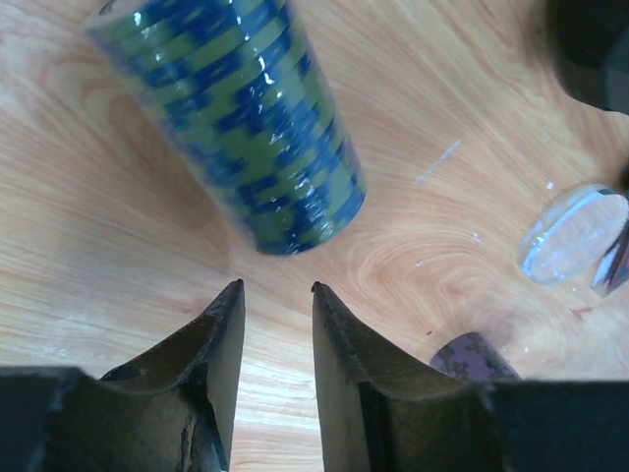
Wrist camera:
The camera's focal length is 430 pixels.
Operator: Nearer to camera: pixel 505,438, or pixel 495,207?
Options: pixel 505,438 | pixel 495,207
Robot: pixel 505,438
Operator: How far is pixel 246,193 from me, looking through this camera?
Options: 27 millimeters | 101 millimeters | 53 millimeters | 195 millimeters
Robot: 101 millimeters
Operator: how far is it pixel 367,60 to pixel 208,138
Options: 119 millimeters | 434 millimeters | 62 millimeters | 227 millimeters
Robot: 62 millimeters
